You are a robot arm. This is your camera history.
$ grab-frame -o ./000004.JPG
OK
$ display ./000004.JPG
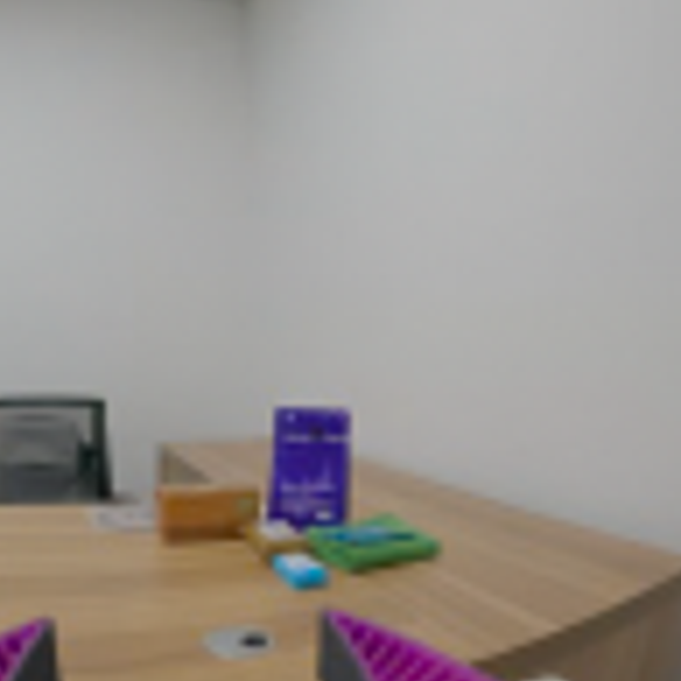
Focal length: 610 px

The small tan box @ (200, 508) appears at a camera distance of 0.852 m.
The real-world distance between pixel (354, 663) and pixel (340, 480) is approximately 0.828 m.
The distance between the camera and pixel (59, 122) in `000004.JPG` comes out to 1.955 m.
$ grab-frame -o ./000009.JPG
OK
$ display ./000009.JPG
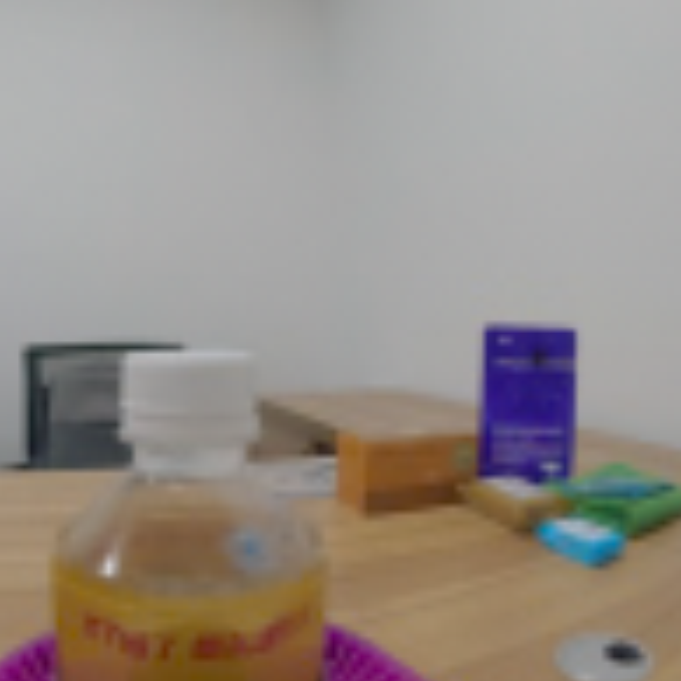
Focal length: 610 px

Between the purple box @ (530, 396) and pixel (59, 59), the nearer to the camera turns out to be the purple box @ (530, 396).
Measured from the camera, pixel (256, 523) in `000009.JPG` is 0.116 m away.
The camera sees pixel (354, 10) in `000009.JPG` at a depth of 1.883 m.
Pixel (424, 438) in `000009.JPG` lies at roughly 0.642 m from the camera.
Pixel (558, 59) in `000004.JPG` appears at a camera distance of 1.040 m.
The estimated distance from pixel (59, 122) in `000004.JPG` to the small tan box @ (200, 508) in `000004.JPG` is 1.712 m.
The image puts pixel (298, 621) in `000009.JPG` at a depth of 0.114 m.
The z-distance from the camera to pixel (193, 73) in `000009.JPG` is 1.835 m.
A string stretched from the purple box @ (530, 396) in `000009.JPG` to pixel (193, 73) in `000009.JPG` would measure 1.610 m.
